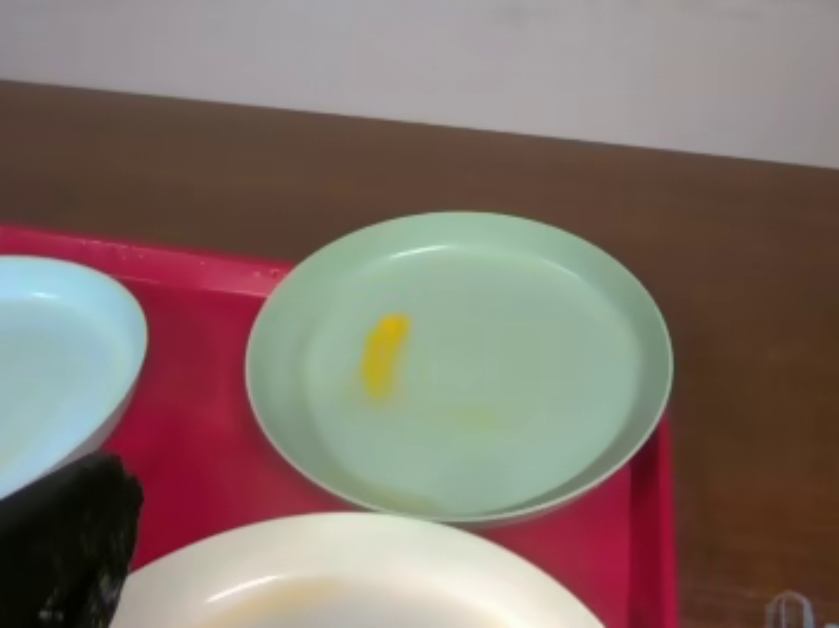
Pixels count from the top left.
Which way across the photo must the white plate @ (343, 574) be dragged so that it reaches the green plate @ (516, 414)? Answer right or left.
Right

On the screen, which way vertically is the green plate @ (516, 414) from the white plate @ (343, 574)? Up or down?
Up

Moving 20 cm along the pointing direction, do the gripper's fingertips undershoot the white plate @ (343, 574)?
No

